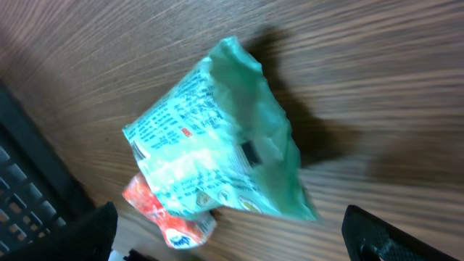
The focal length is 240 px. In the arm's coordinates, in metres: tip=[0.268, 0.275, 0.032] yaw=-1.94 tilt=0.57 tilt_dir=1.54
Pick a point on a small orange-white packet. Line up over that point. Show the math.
Small orange-white packet: at (185, 234)
Spot straight below the gripper: (244, 194)
Error right in the image ≈ -0.051 m
Error up in the image ≈ -0.085 m
Image right, in the arm's axes = (cos(yaw), sin(yaw)) = (cos(-1.94), sin(-1.94)) = (-0.361, -0.933)
Image up, in the arm's axes = (-sin(yaw), cos(yaw)) = (0.933, -0.361)
Move = error right * image right + error up * image up = -0.051 * (-0.361, -0.933) + (-0.085) * (0.933, -0.361) = (-0.061, 0.078) m
Target = tip + move = (0.268, 0.275) + (-0.061, 0.078) = (0.207, 0.353) m
Length of the move = sqrt((-0.061)^2 + 0.078^2) = 0.099 m
Lined up already (within 0.02 m)? 0.099 >= 0.02, so no
